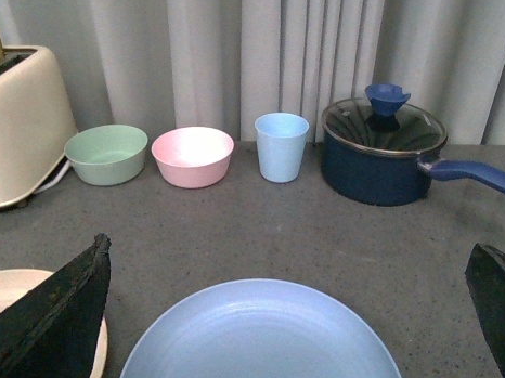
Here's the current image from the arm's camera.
<question>What is the remaining forward travel for the fingers to reach the light blue plate at column 260, row 349?
(A) 35.8cm (B) 17.3cm</question>
<answer>(B) 17.3cm</answer>
<question>To aim the TCP right at the light blue plate at column 260, row 349, is that up or down in the image?
(A) up (B) down</question>
<answer>(B) down</answer>
